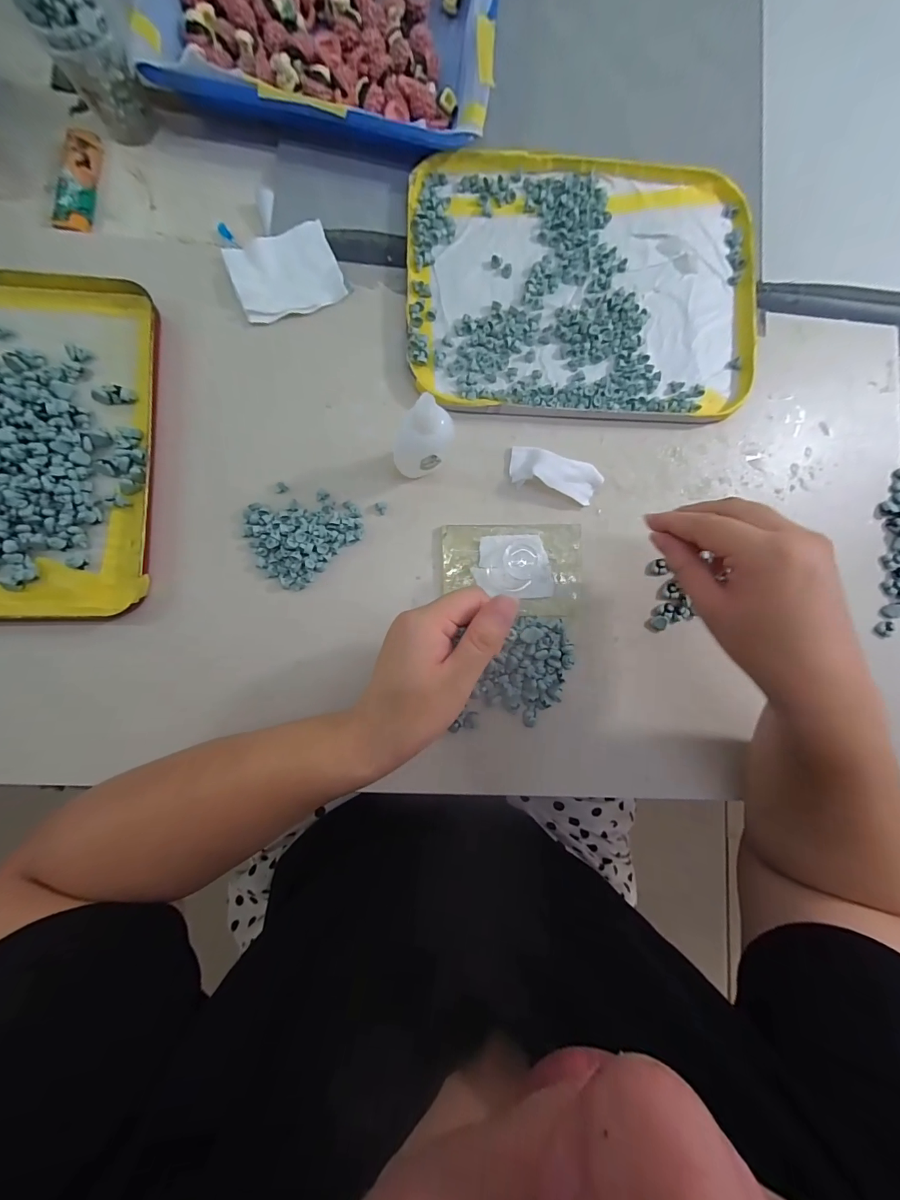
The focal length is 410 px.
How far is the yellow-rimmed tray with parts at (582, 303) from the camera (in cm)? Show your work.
Opposite edges: (405, 283), (757, 281)
Actual size ~ 27.9 cm
Size in pixels = sqrt((757 - 405)**2 + (283 - 281)**2) = 352 px
Depth = focal length * actual size / size in pixels = 410 * 27.9 / 352 = 32.5 cm
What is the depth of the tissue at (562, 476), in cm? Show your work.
Opposite edges: (510, 452), (602, 485)
Actual size ~ 7.4 cm
Size in pixels = sqrt((602 - 510)**2 + (485 - 452)**2) = 98 px
Depth = focal length * actual size / size in pixels = 410 * 7.4 / 98 = 31.0 cm
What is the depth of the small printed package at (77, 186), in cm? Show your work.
Opposite edges: (85, 130), (70, 231)
Actual size ~ 7.6 cm
Size in pixels = sqrt((85 - 70)**2 + (231 - 130)**2) = 102 px
Depth = focal length * actual size / size in pixels = 410 * 7.6 / 102 = 30.5 cm
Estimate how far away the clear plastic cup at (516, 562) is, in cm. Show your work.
Opposite edges: (517, 535), (517, 597)
Actual size ~ 4.3 cm
Size in pixels = 597 - 535 = 62 px
Depth = focal length * actual size / size in pixels = 410 * 4.3 / 62 = 28.4 cm
